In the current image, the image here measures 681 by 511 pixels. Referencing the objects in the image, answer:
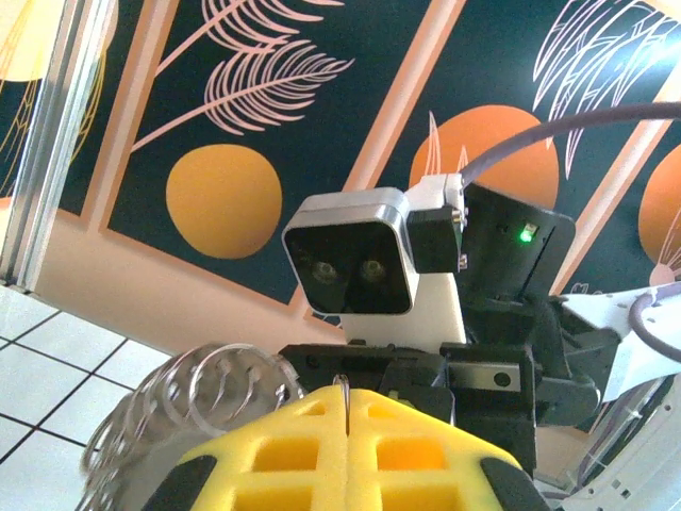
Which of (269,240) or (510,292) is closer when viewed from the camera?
(510,292)

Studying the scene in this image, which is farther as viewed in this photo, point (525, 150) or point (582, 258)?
point (582, 258)

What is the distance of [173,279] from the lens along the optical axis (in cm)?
67.5

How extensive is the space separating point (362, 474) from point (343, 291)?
97 mm

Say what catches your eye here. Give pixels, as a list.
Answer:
- keyring (346, 398)

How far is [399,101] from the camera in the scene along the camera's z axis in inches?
23.64

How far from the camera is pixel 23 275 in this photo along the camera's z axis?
65.1 centimetres

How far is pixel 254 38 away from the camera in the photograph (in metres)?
0.576

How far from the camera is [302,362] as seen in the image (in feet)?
0.574

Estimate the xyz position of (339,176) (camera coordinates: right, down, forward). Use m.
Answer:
(0.002, -0.122, 0.631)

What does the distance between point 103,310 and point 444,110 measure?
622 mm

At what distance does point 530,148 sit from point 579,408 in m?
0.476

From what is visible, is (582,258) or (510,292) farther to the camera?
(582,258)

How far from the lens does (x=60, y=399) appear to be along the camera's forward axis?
0.464 meters

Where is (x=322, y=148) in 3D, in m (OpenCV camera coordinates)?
(-0.023, -0.161, 0.619)

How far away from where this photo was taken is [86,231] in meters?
0.653

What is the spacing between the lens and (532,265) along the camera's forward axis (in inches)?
8.66

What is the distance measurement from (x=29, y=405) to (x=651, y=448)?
32.17 inches
